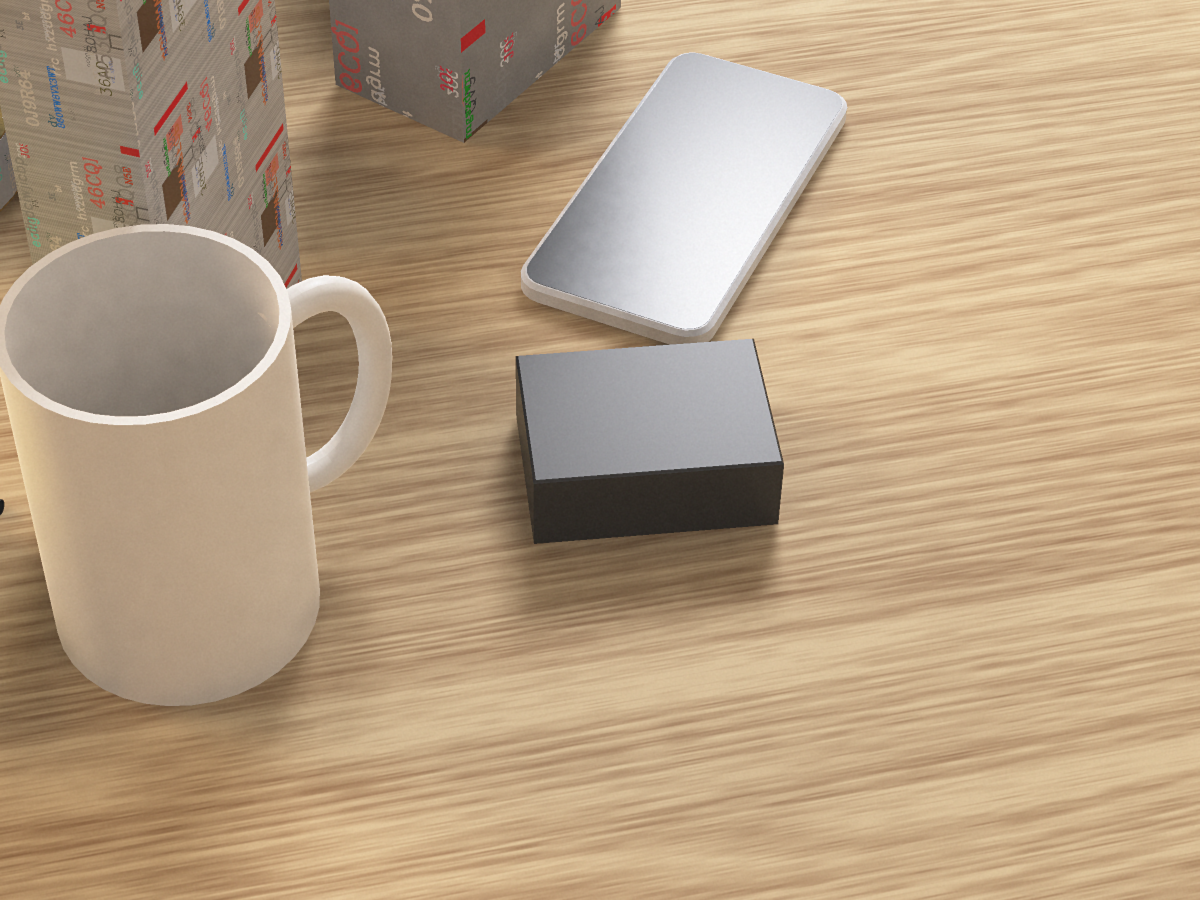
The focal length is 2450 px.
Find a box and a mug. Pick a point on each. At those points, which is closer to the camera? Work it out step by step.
Box: at (647, 441), depth ≈ 73.5 cm
Mug: at (185, 491), depth ≈ 63.7 cm
Comparison: 63.7 < 73.5
Closer: mug
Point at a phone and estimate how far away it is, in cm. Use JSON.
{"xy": [685, 200], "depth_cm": 84.4}
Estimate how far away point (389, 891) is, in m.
0.656
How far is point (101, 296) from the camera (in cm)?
67.9
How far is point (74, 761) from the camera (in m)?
0.684
